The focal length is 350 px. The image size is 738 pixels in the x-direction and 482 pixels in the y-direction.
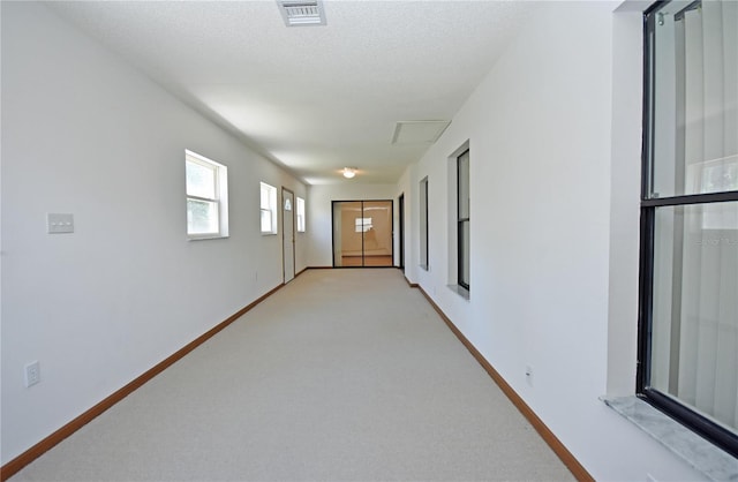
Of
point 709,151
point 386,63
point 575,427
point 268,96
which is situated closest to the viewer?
point 709,151

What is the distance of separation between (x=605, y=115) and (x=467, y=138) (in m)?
2.09

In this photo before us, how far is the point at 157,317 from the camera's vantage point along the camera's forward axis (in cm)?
294

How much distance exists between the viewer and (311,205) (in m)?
9.98

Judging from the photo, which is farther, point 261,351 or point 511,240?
point 261,351

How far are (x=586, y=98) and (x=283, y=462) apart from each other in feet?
7.36

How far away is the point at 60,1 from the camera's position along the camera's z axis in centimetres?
189

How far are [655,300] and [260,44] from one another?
2.55 metres

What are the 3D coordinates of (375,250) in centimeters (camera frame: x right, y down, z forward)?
(20, 30, 1084)

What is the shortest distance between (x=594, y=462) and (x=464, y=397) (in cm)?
99

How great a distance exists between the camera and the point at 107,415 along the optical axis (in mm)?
2236

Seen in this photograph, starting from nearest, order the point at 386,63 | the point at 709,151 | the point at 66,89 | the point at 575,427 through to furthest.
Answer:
the point at 709,151 → the point at 575,427 → the point at 66,89 → the point at 386,63

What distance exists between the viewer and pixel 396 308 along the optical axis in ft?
17.2

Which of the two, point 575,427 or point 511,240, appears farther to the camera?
point 511,240

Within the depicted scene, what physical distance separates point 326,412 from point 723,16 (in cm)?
256

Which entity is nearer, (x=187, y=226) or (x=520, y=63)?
(x=520, y=63)

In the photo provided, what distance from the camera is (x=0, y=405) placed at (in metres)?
1.67

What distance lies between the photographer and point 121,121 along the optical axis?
8.24 feet

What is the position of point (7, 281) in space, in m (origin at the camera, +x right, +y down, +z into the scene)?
(-1.76, 0.20, 1.71)

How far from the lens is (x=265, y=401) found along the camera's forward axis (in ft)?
7.89

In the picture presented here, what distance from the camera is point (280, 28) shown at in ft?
6.95

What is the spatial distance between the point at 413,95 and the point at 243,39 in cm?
156

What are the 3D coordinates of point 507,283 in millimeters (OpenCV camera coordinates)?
(978, 296, 2479)
